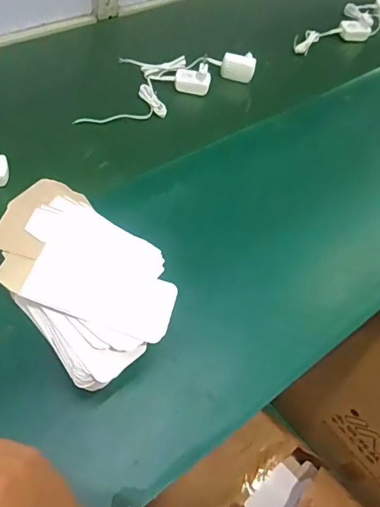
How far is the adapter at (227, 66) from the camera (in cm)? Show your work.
Edges: (120, 62), (255, 62)
Actual span: about 24.9 cm
Span in pixels = 255 - 120 = 135 px
Focal length: about 430 px
Depth = focal length * actual span / span in pixels = 430 * 24.9 / 135 = 79.3 cm
